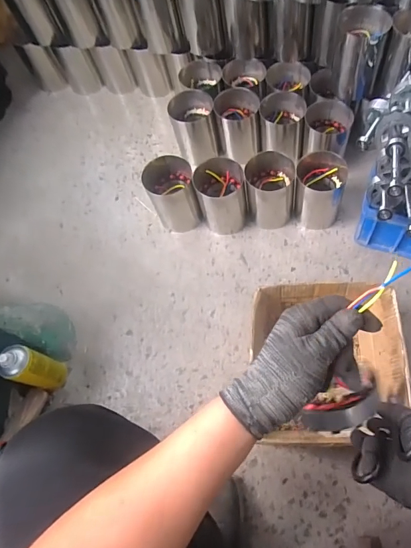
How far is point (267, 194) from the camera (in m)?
0.905
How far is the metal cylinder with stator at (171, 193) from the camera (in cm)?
96.7
